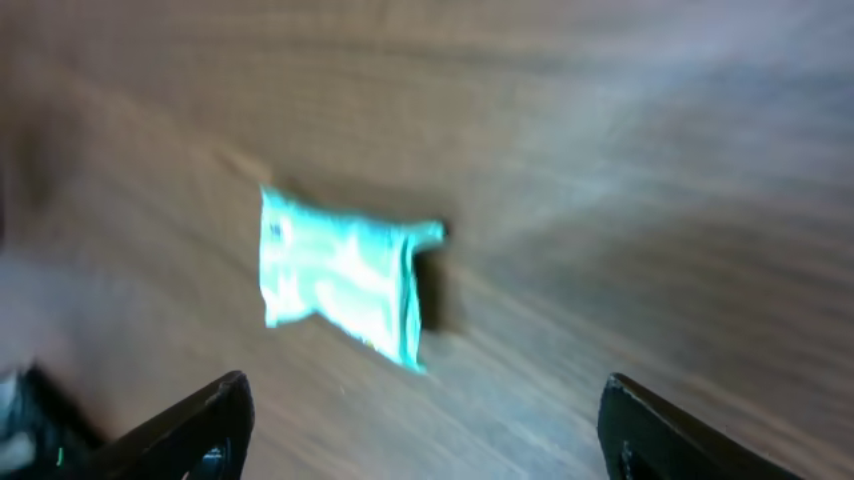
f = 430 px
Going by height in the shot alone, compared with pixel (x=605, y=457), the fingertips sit higher.
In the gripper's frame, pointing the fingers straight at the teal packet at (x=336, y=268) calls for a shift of 4.7 centimeters left and 3.9 centimeters down.
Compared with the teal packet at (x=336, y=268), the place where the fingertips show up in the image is lower.
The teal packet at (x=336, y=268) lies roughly 14.4 centimeters from the fingertips.
